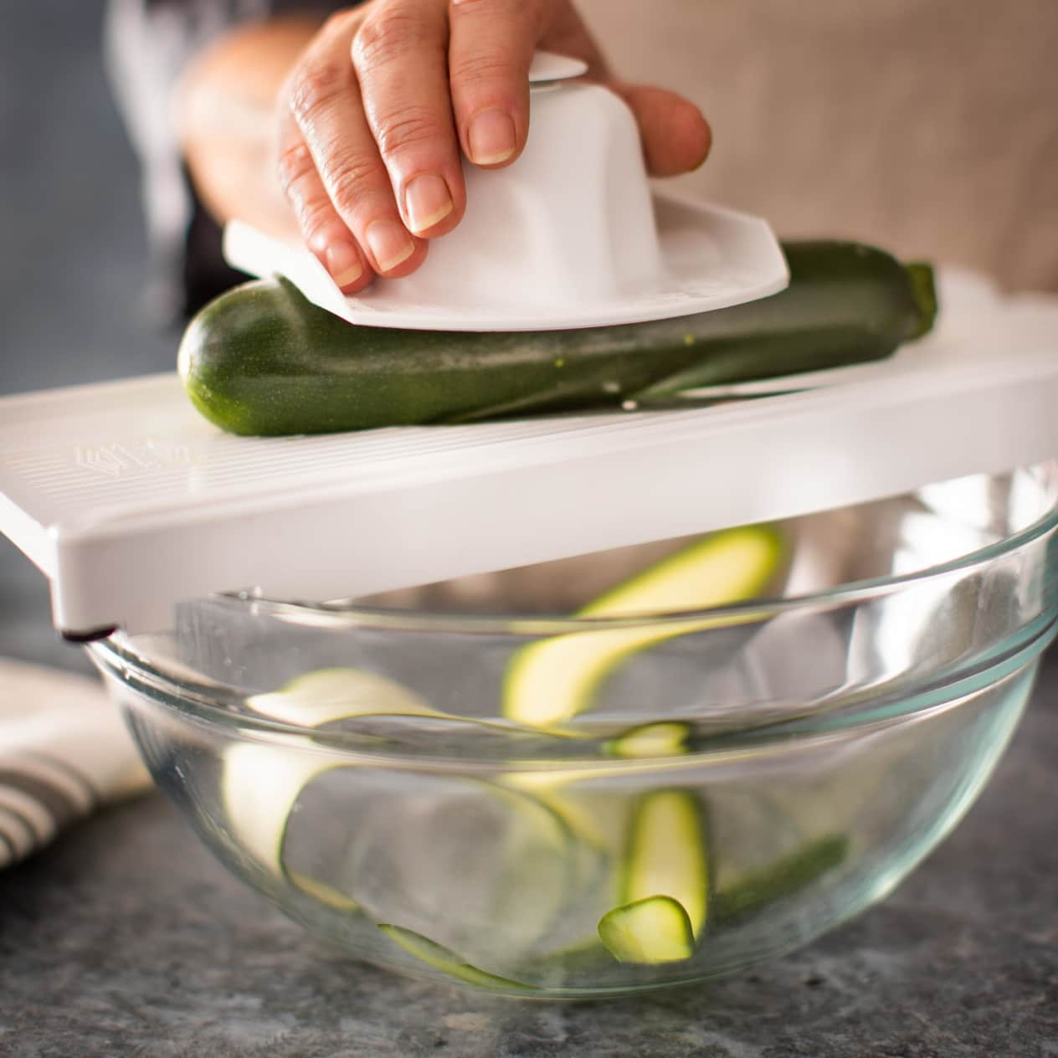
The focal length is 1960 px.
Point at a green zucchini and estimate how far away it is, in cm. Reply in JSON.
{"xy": [533, 373], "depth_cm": 46.1}
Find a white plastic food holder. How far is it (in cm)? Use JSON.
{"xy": [554, 236], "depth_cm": 45.5}
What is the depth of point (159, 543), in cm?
39.8
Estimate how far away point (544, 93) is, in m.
0.466
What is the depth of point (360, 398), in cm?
45.6
